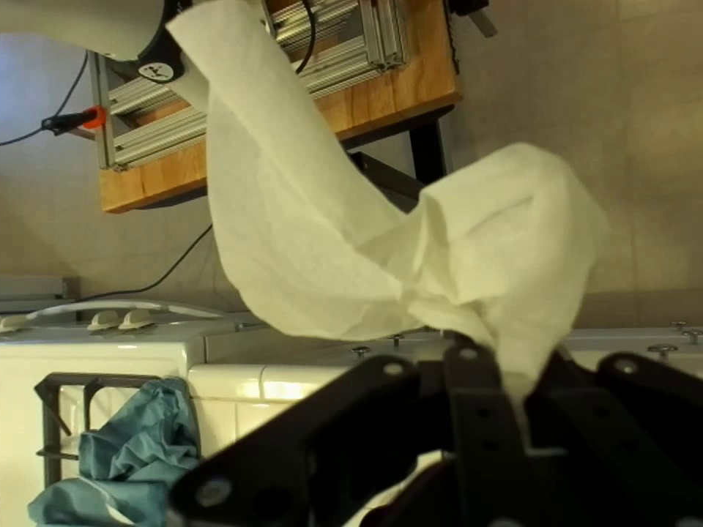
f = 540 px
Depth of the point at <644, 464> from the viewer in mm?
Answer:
81
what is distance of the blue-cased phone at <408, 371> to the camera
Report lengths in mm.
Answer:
blue-cased phone not found
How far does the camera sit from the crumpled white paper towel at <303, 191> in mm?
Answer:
155
